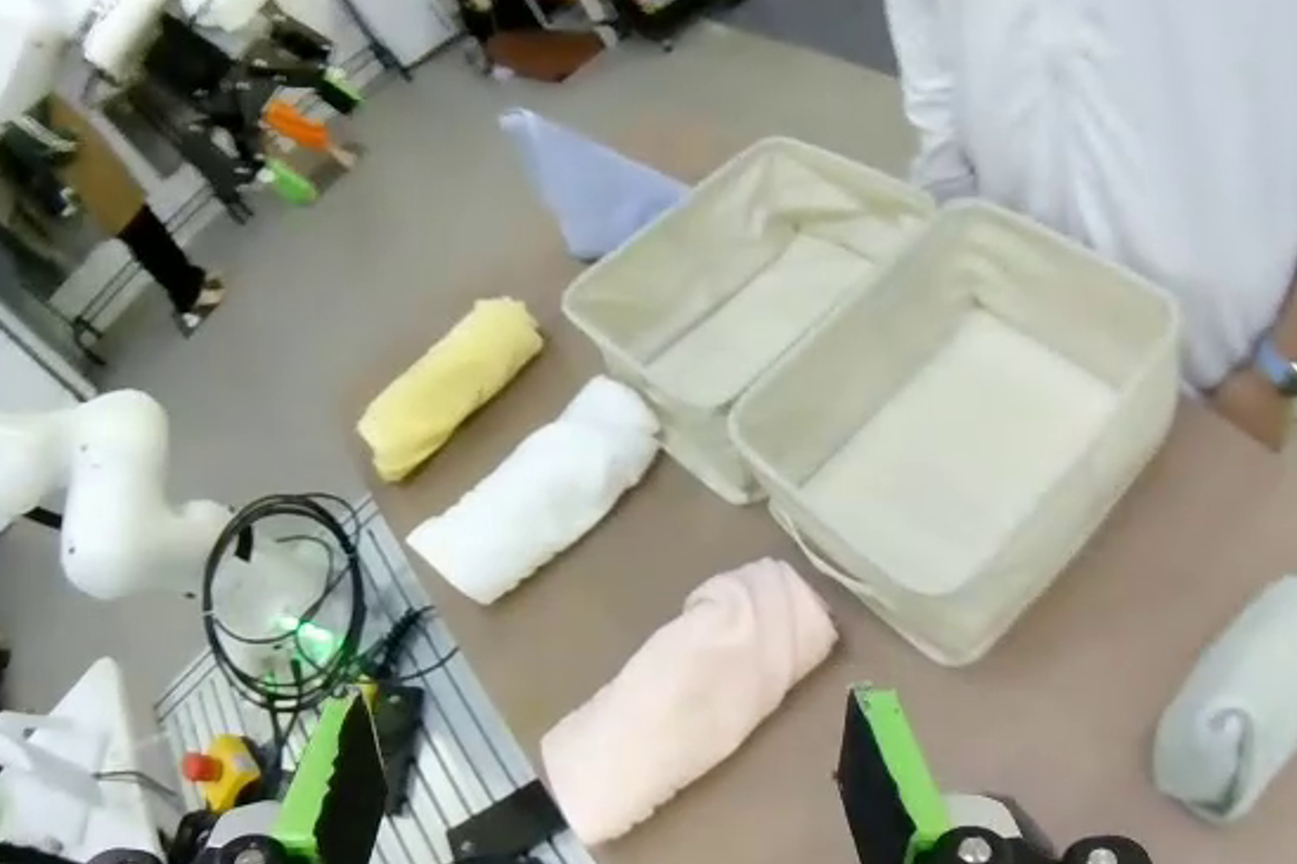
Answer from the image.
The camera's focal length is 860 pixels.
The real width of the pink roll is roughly 100 mm.
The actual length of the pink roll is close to 236 mm.
